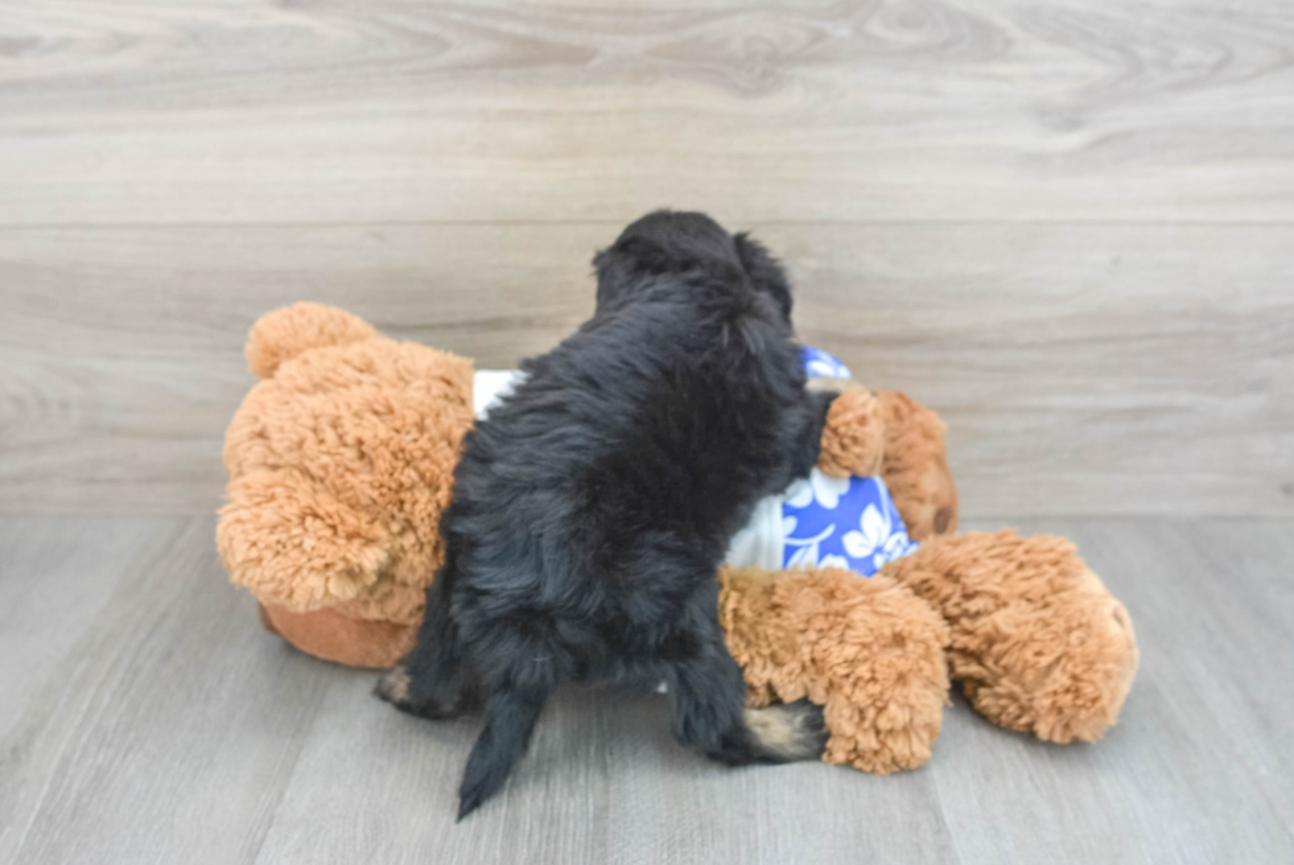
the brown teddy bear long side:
44.4 cm
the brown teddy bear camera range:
55.6 cm
